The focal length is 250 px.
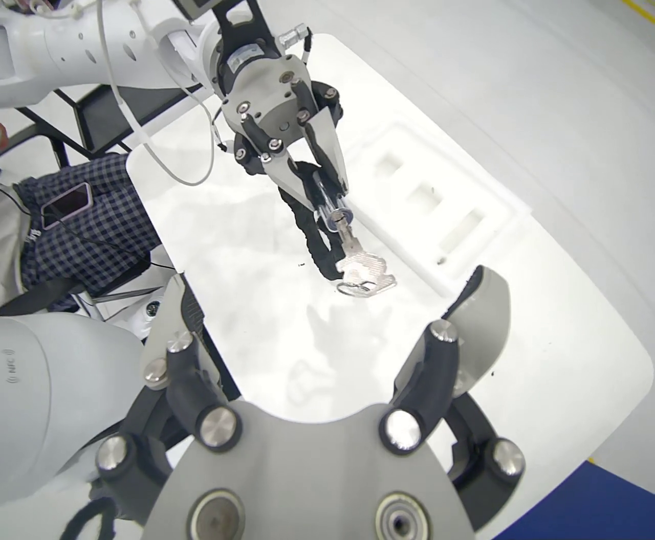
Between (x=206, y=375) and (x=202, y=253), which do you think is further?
(x=202, y=253)

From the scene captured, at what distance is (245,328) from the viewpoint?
438mm

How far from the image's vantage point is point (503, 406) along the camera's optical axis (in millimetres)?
362

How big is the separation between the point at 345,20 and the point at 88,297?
1896 mm

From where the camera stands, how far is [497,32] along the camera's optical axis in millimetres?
1265

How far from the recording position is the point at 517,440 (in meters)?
0.35

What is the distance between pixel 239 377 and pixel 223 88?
41.7 cm

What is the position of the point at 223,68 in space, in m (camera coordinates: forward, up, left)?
(0.202, 0.163, 0.083)

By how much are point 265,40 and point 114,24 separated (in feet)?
0.51

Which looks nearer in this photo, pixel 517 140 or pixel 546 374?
pixel 546 374

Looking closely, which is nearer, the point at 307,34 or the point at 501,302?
the point at 501,302

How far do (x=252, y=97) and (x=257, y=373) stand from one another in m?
0.40

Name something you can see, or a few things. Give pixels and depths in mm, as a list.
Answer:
- foam tray (491,203): 413 mm

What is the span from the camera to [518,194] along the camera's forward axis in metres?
1.03

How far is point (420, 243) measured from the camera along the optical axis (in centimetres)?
41.1

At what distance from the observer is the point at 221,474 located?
5.1 centimetres

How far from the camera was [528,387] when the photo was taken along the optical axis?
14.32 inches

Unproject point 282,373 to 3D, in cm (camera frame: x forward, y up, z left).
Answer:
(41.5, -19.6, 6.4)
